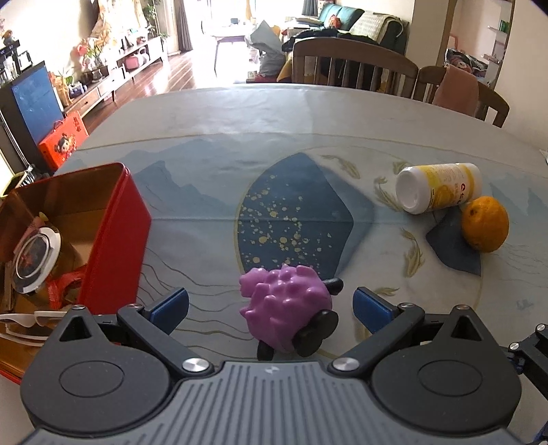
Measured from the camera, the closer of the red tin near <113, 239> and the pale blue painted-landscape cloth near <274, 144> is the red tin.
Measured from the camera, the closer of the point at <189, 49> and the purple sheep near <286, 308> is the purple sheep near <286, 308>.
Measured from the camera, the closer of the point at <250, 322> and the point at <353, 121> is the point at <250, 322>.
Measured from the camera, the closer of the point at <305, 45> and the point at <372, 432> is the point at <372, 432>.
